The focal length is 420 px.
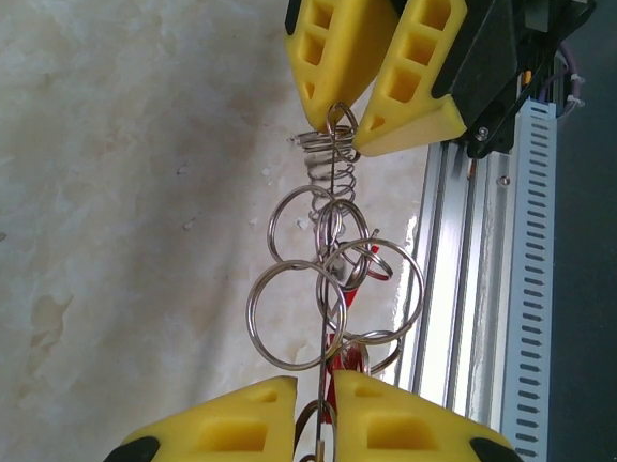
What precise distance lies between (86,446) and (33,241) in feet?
0.54

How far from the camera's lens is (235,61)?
1.356ft

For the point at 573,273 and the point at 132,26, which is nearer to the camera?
the point at 573,273

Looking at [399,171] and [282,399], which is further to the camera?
[399,171]

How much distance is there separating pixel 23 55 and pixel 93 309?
252 millimetres

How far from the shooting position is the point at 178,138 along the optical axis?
381 millimetres

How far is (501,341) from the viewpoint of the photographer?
0.35m

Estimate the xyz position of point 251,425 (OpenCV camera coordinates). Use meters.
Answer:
(-0.010, 0.033, 0.070)

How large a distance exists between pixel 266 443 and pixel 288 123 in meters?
0.36

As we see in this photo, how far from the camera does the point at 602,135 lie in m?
0.43

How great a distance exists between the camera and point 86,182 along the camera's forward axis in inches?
14.13

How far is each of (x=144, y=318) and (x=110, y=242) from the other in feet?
0.23

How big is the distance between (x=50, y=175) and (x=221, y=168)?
143 mm

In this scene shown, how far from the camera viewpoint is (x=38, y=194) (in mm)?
351

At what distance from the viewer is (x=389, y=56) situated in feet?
0.45

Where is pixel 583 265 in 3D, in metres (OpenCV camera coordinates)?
(0.255, 0.032, 0.386)

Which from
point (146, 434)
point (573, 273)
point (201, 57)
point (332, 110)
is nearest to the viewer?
point (146, 434)

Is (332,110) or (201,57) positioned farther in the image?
(201,57)

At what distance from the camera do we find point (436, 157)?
0.41 metres

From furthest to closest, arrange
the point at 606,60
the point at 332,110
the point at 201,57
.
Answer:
the point at 606,60, the point at 201,57, the point at 332,110

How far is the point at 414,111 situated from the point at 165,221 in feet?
0.89

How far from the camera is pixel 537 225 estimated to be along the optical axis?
39.6 centimetres

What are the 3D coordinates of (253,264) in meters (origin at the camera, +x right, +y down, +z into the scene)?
(-0.046, 0.028, 0.353)
